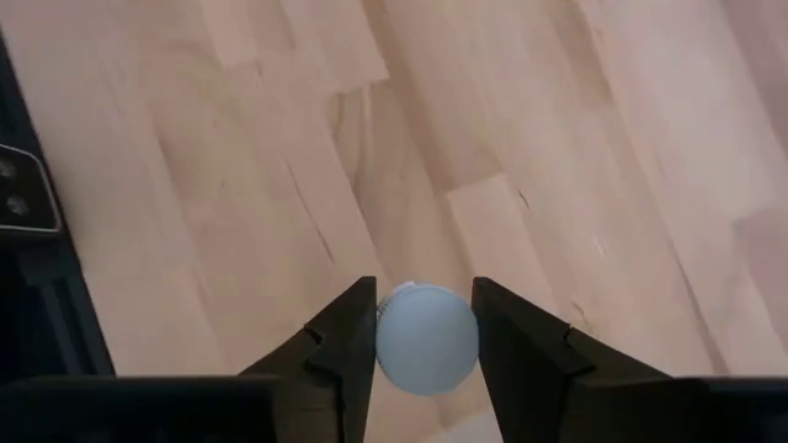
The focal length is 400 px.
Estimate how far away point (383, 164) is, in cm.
24.1
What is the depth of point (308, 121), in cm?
23.8
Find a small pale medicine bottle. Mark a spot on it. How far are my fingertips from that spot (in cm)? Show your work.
Where the fingertips would meet: at (429, 291), depth ≈ 10.9 cm
Small pale medicine bottle: at (425, 339), depth ≈ 9.7 cm
Ahead = object depth - fingertip depth = 9.7 - 10.9 = -1.2 cm
Right of the fingertips ≈ -0.2 cm
Down from the fingertips ≈ 1.0 cm
Straight-line distance = √(ahead² + right² + down²) = √((-1.2)² + (-0.2)² + 1.0²) = 1.6 cm
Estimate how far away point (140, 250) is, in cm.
21.3
